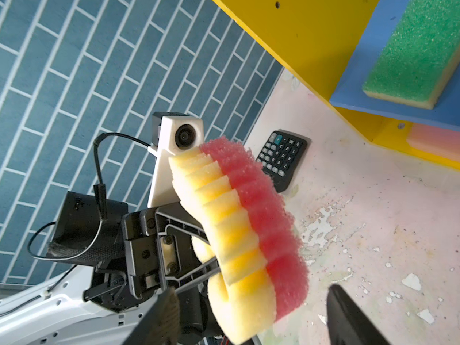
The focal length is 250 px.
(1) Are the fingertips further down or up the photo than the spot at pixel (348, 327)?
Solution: up
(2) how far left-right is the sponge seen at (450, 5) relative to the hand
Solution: right: 19.0 centimetres
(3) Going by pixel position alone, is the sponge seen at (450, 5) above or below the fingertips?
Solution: above
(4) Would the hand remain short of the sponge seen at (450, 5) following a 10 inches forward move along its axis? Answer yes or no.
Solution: no
